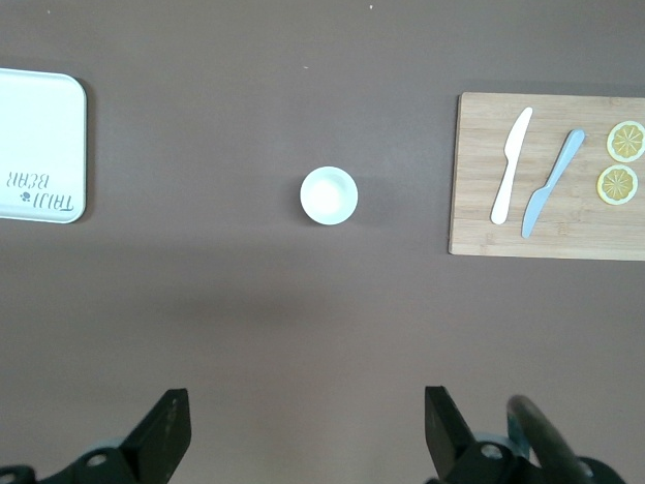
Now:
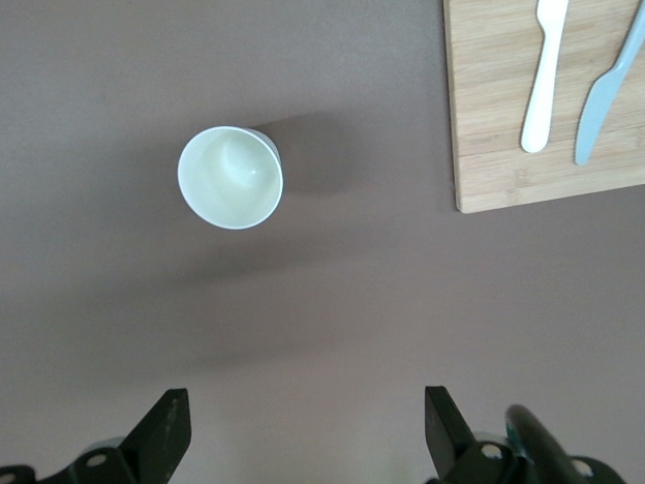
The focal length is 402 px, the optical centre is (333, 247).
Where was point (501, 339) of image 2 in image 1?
[467, 352]
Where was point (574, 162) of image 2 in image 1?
[521, 236]
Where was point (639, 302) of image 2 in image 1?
[562, 343]
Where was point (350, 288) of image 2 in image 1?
[372, 291]
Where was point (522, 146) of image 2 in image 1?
[491, 219]
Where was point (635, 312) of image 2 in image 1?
[559, 351]
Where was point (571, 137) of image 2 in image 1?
[520, 220]
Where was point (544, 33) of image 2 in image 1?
[507, 160]
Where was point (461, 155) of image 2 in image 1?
[455, 217]
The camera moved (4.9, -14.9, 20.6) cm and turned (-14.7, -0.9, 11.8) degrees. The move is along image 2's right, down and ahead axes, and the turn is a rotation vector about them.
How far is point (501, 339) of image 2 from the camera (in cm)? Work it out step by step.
In image 1: (467, 352)
Lens distortion: small
Corrected for the turn = (467, 352) rotated by (14.7, 0.9, -11.8) degrees = (479, 218)
Disparity in y = 218 - 339 = -121 px
Pixels from centre = 218 - 247 = -29 px
Depth = (focal length * move down - pixels from centre * move ahead) / disparity = (402 * (-14.9) - (-29) * 20.6) / (-121) = (-5989.8 - (-597.4)) / (-121) = -5392.4 / (-121) = 44.6 cm
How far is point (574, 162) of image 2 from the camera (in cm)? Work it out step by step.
In image 1: (521, 236)
Lens distortion: small
Corrected for the turn = (521, 236) rotated by (14.7, 0.9, -11.8) degrees = (522, 88)
Disparity in y = 88 - 162 = -74 px
Pixels from centre = 88 - 247 = -159 px
Depth = (focal length * move down - pixels from centre * move ahead) / disparity = (402 * (-14.9) - (-159) * 20.6) / (-74) = (-5989.8 - (-3275.4)) / (-74) = -2714.4 / (-74) = 36.7 cm
